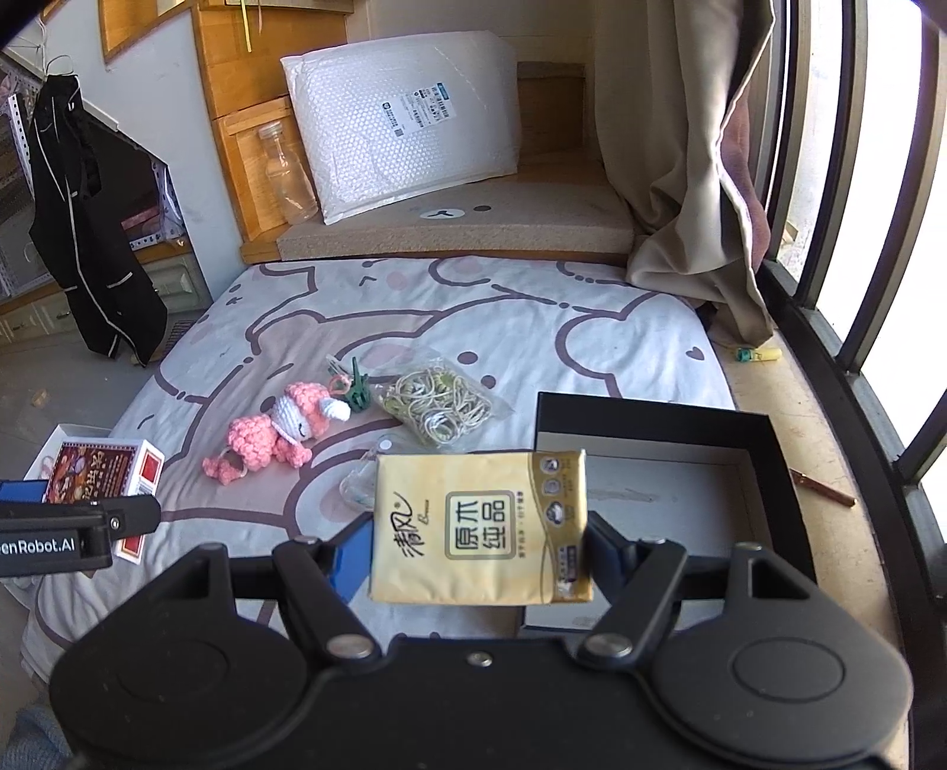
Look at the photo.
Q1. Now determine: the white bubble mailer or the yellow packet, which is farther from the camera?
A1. the white bubble mailer

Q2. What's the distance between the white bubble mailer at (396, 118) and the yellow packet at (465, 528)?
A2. roughly 72.6 centimeters

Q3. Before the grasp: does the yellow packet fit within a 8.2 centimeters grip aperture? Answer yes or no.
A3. yes

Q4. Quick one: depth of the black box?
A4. roughly 33.8 centimeters

